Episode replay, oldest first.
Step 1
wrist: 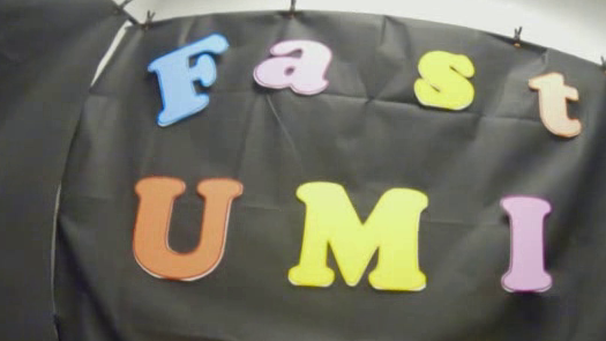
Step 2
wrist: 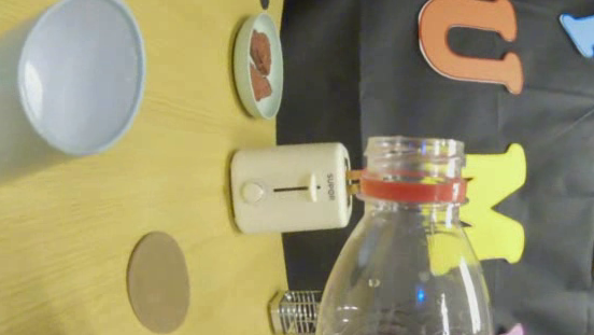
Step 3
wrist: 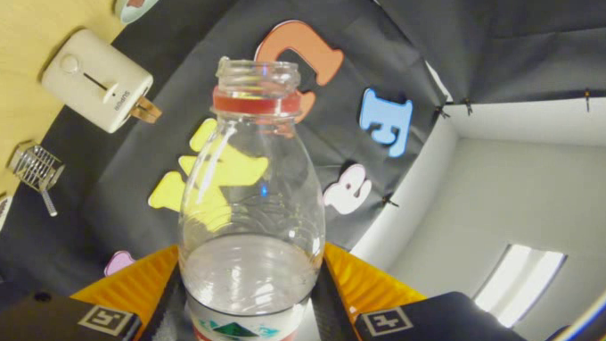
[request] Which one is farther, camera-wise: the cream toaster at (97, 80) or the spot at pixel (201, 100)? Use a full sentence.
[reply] Between the cream toaster at (97, 80) and the spot at pixel (201, 100), the one lying at greater depth is the spot at pixel (201, 100).
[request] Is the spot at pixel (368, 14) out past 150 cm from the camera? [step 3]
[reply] No.
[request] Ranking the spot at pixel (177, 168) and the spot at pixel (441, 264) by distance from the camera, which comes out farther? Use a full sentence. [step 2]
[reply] Of the spot at pixel (177, 168) and the spot at pixel (441, 264), the one with the larger depth is the spot at pixel (177, 168).
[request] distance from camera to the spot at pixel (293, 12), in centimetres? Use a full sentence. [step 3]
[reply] The range from the camera to the spot at pixel (293, 12) is 80.6 cm.
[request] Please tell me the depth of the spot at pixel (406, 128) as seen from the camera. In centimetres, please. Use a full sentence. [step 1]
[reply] The distance from the camera to the spot at pixel (406, 128) is 105.4 cm.
